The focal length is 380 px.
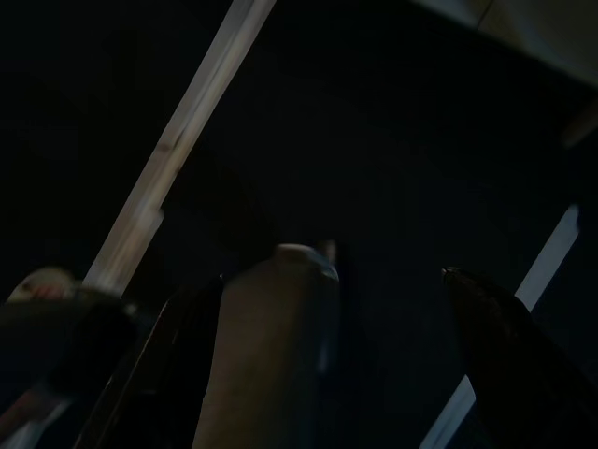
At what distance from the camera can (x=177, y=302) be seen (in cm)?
8.6

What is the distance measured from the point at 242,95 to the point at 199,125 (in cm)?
9.8

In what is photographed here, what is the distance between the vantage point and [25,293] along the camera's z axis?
708 millimetres

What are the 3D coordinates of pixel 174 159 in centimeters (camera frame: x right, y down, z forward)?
(-23.4, -11.5, 71.7)

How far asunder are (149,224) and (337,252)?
35.4 cm

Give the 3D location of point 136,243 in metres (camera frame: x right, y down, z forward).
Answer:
(-0.301, 0.043, 0.707)

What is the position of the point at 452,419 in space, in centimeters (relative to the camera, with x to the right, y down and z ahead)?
(25.5, 32.8, 62.4)

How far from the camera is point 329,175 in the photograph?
26.46 inches

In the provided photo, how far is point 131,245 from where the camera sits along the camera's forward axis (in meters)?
0.708

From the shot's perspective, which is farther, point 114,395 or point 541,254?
point 541,254

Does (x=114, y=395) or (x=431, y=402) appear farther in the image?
(x=431, y=402)

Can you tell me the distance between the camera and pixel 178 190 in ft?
2.332

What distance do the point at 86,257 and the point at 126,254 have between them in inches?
3.55

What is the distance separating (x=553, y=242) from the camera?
24.23 inches

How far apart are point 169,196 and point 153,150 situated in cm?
9.9

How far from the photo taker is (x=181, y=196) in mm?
708

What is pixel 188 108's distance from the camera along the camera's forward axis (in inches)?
28.45

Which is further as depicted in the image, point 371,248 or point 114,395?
point 371,248

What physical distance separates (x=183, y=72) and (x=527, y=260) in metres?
0.699

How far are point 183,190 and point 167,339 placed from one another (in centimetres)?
66.7

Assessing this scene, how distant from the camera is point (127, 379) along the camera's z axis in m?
0.067
